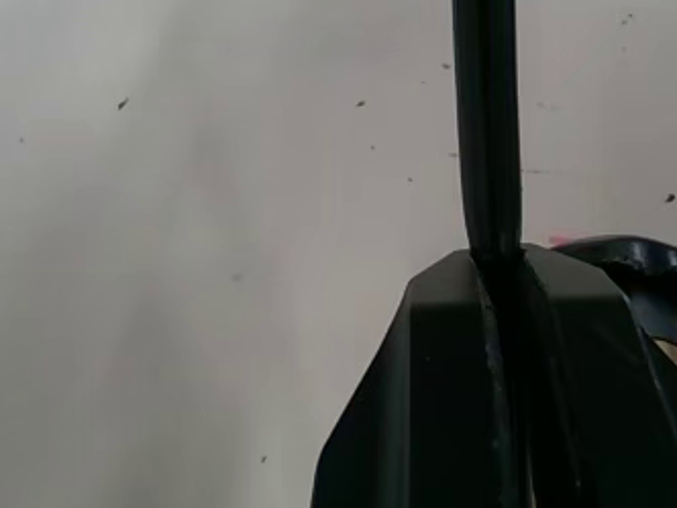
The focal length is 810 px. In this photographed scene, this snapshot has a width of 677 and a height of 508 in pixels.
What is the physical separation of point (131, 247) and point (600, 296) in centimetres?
16.4

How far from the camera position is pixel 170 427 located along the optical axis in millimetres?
194

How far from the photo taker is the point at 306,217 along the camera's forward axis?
0.214 metres

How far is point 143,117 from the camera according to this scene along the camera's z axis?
24.1 centimetres

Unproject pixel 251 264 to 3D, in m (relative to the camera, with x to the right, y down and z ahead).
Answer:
(-0.022, 0.002, 0.211)

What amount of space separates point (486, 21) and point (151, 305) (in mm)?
147

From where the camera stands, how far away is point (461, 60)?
0.281 feet

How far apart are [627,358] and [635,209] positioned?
142 mm

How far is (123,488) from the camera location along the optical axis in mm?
189

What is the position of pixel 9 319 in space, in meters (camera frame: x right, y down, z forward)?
(-0.085, 0.016, 0.216)

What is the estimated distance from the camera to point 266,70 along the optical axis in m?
0.242

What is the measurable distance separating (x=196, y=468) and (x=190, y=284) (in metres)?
0.047

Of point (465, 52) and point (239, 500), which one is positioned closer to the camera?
point (465, 52)

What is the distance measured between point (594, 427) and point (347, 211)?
0.501ft

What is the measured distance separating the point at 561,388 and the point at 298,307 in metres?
0.138

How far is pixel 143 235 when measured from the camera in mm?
221

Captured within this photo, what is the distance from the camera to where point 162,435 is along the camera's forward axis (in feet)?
0.634

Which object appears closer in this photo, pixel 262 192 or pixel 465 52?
pixel 465 52

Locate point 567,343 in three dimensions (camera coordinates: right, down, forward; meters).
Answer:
(0.020, 0.008, 0.070)

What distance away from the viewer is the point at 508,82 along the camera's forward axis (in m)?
0.085
